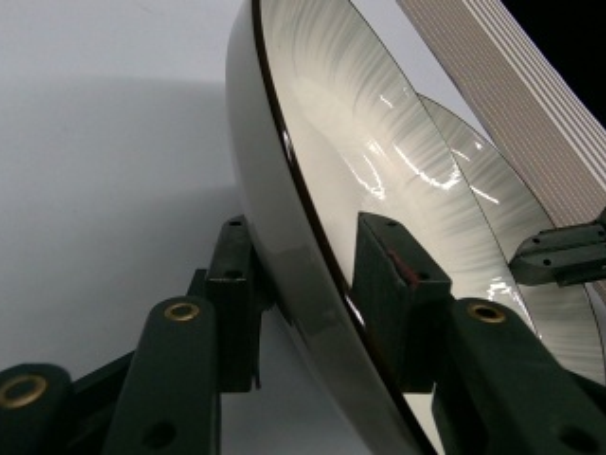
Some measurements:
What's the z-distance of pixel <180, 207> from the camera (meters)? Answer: That's 0.165 m.
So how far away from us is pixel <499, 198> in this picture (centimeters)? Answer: Somewhere near 24.1 cm.
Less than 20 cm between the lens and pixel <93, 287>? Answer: yes
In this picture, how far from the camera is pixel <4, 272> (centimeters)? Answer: It's 11.9 cm away.
